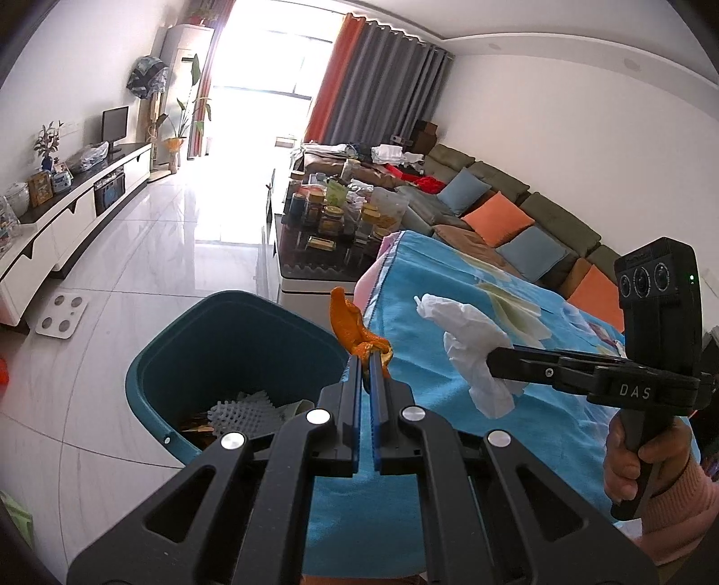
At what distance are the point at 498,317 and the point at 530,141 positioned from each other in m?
2.468

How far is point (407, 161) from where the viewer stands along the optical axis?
2.770 m

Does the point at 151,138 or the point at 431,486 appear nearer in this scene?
the point at 431,486

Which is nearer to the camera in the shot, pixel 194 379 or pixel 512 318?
pixel 194 379

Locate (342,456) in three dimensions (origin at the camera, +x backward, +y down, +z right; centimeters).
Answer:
(-6.5, 4.6, -0.6)

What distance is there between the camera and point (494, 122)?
227.9cm

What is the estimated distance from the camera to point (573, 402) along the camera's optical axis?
25.0cm

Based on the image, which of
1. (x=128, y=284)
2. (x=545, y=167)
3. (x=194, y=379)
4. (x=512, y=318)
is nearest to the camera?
(x=194, y=379)

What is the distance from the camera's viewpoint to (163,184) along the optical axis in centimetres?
196.9

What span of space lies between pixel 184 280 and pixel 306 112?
9.671 ft

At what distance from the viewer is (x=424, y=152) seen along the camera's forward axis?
124.76 inches

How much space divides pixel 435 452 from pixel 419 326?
0.215m

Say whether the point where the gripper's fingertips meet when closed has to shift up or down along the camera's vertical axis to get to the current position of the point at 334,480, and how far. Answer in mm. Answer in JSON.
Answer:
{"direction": "down", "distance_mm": 79}

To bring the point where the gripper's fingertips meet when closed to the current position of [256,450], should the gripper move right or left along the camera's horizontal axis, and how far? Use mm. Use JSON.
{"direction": "left", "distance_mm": 32}

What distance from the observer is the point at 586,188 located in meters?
1.445

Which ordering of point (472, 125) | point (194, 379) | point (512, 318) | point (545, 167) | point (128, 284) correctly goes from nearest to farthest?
1. point (194, 379)
2. point (512, 318)
3. point (128, 284)
4. point (545, 167)
5. point (472, 125)

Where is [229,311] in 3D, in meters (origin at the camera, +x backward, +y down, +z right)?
(-0.295, 0.027, -0.155)

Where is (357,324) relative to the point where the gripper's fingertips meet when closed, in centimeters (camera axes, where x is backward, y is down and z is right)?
(-0.5, -1.7, -0.3)

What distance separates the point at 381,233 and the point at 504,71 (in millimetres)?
2827

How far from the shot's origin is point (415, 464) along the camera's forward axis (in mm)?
65

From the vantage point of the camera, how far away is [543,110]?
1699mm

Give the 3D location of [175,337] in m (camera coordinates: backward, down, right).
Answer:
(-0.225, 0.049, -0.186)

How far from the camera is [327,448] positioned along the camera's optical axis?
6.9 centimetres

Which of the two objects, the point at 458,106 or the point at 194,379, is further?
the point at 458,106

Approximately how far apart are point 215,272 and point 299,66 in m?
3.140

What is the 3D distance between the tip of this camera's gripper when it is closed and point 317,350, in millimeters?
172

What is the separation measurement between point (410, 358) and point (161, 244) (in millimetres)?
1727
